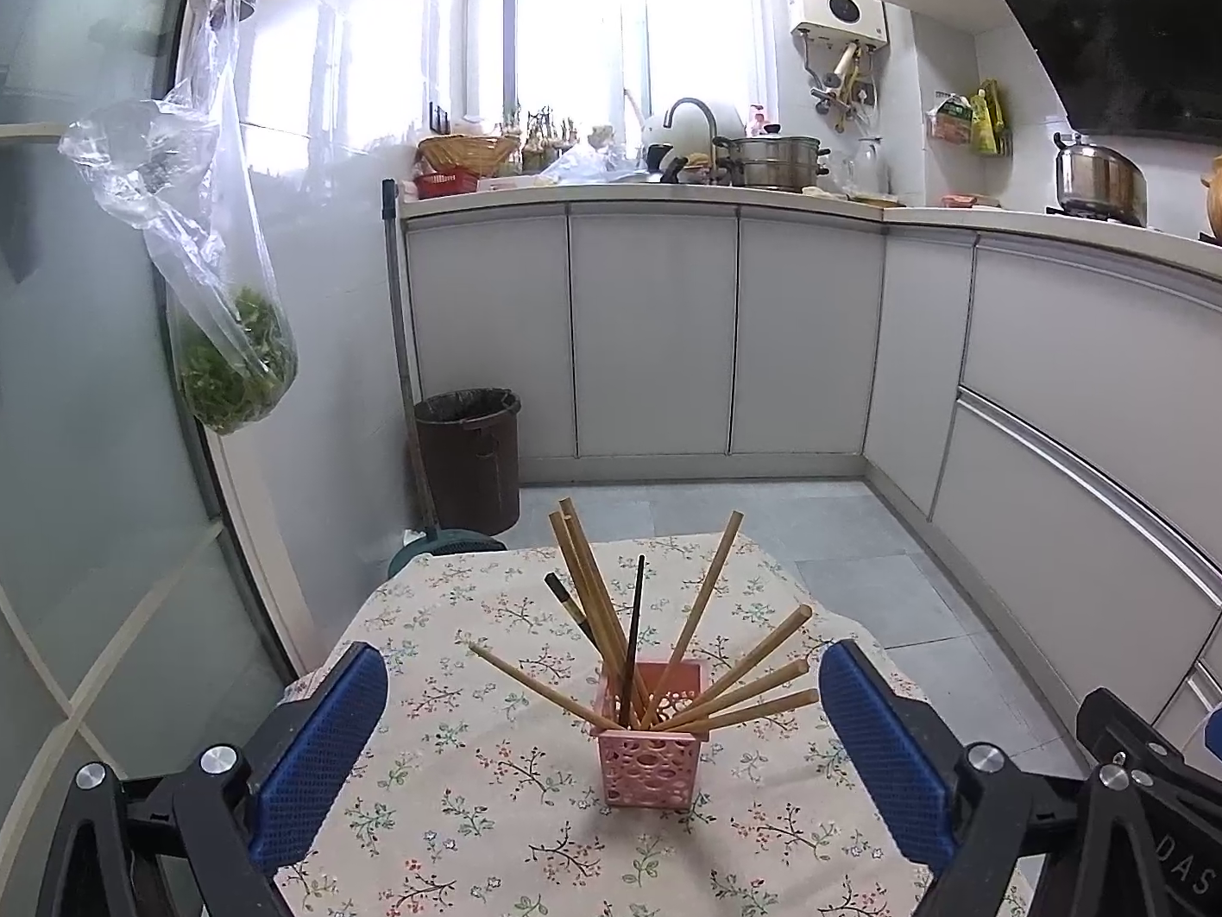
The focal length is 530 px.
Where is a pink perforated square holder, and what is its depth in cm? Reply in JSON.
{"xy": [651, 755], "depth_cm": 33.7}
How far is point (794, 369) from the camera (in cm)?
130.8
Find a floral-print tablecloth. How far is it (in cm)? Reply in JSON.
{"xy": [520, 885], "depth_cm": 30.6}
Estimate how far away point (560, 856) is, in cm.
33.1
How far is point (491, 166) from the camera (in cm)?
118.7
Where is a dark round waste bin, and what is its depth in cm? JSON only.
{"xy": [469, 452], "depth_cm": 112.1}
